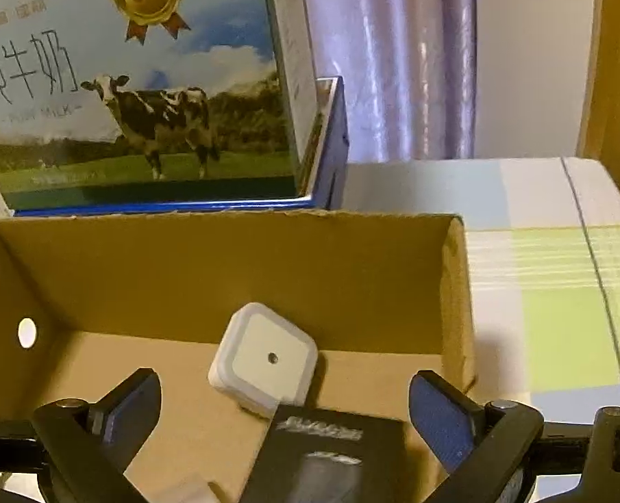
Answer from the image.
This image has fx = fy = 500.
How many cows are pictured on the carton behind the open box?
There is one cow pictured.

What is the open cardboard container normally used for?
Storing or shipping things

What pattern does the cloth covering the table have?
A checked plaid pattern

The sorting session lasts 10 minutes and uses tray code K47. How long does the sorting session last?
10 minutes

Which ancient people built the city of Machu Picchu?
The Inca

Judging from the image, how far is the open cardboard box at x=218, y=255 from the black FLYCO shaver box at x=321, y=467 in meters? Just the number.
0.14

